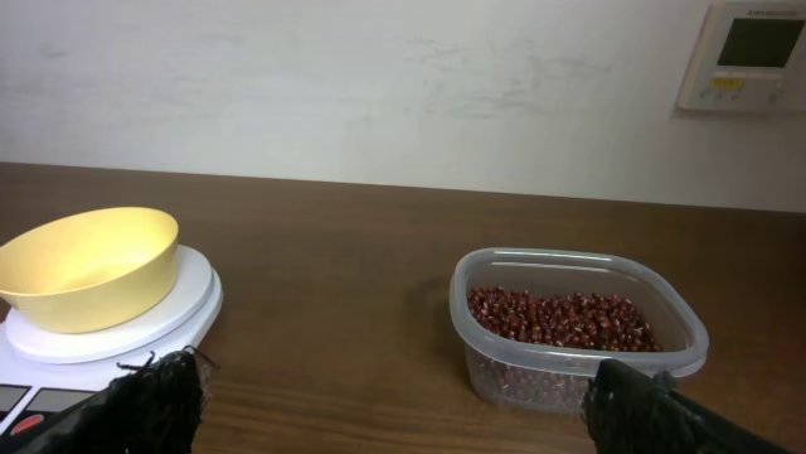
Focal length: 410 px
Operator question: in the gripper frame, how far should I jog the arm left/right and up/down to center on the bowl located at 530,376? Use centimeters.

To center the bowl located at 530,376 on the tool axis, the gripper moves 8 centimeters right and 12 centimeters down.

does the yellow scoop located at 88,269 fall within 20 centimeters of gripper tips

nope

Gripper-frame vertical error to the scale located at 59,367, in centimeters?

For the arm to point straight at the scale located at 59,367, its up/down shift in the end effector's frame is 13 centimeters down.

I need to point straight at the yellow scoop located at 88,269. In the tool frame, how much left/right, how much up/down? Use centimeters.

To center the yellow scoop located at 88,269 on the tool axis, the gripper moves 26 centimeters left and 10 centimeters down.

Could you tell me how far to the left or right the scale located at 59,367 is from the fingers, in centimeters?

Roughly 23 centimeters left for the scale located at 59,367.

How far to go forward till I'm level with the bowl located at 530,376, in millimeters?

123 millimeters more.

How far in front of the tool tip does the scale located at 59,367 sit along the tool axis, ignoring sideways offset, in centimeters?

14 centimeters or so.

